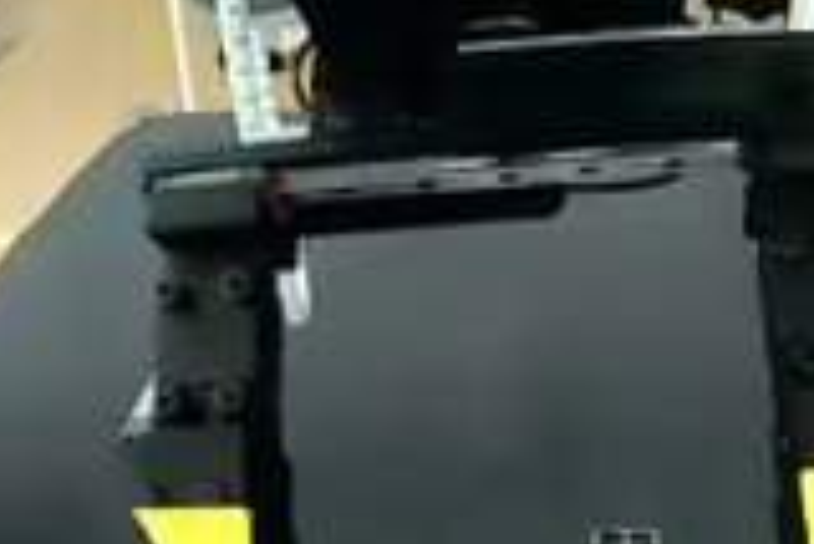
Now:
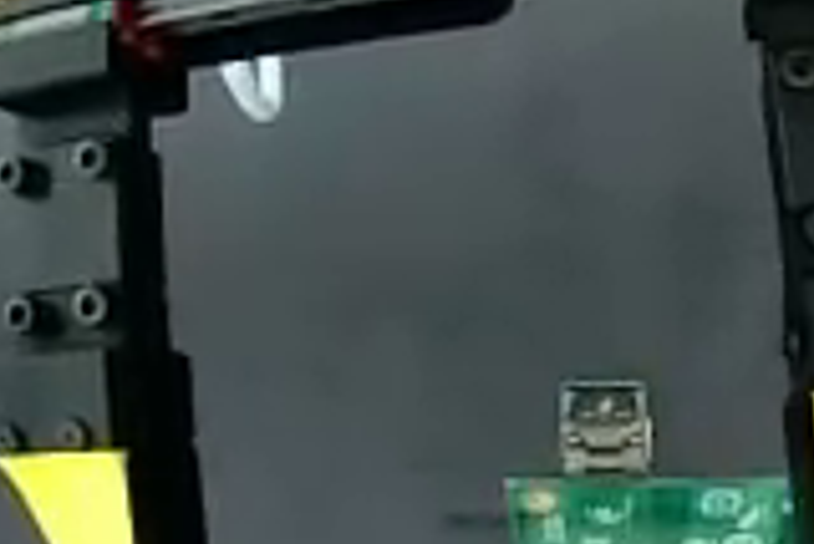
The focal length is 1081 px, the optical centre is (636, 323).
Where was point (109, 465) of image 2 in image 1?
[239, 519]
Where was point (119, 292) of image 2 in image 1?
[251, 391]
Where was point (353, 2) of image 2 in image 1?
[445, 190]
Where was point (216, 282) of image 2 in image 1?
hidden
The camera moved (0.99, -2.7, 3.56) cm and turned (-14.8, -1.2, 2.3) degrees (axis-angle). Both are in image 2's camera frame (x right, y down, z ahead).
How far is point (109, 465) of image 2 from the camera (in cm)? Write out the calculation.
Same point in image 1: (239, 519)
Lens distortion: too large to triangulate
Estimated depth ≈ 13.0 cm
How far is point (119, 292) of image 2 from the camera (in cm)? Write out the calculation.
Same point in image 1: (251, 391)
Lens distortion: too large to triangulate
Estimated depth ≈ 13.5 cm
